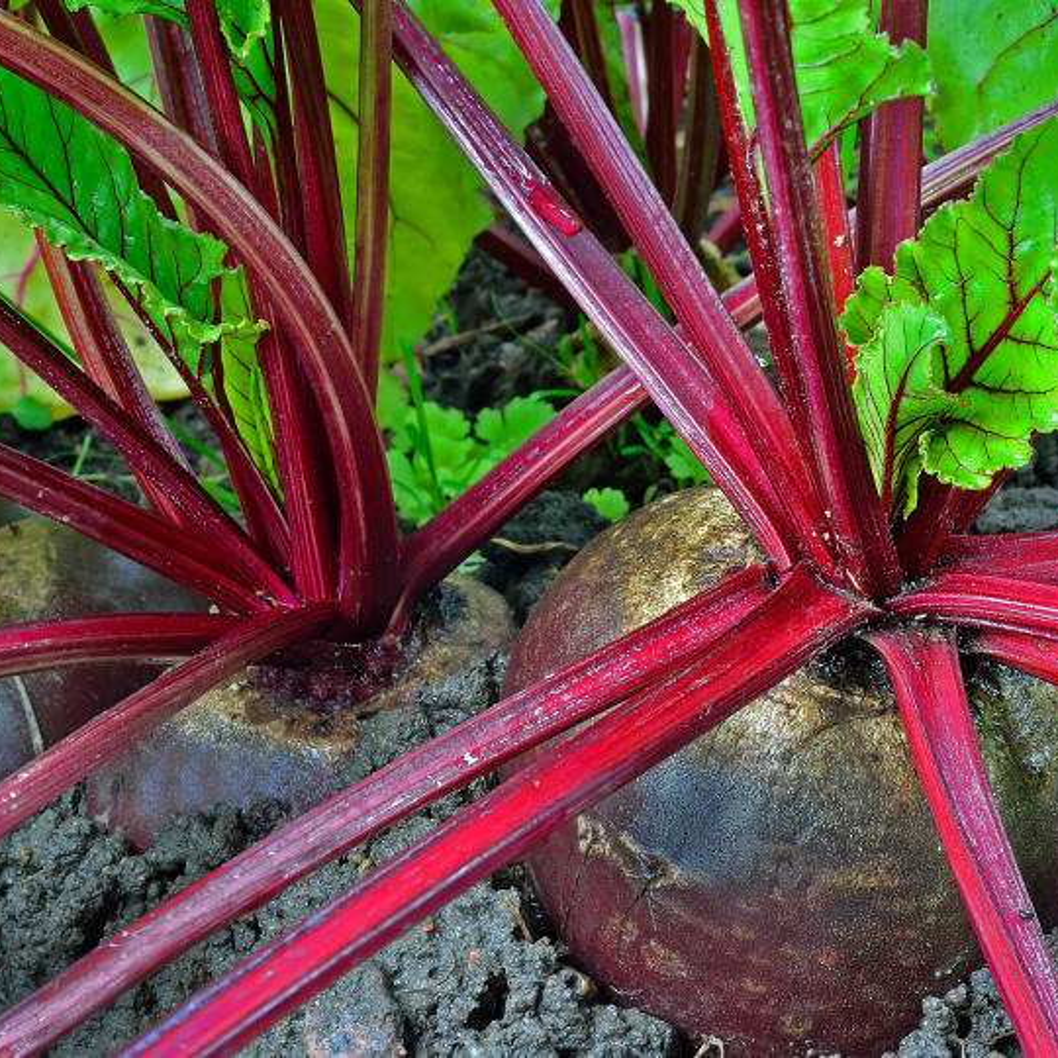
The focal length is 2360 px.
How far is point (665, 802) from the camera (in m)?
0.35
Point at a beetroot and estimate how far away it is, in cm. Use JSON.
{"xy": [292, 721], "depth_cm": 38.9}
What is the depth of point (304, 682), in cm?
39.4
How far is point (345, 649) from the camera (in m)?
0.40
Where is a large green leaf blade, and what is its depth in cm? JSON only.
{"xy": [1019, 281], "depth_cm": 31.3}
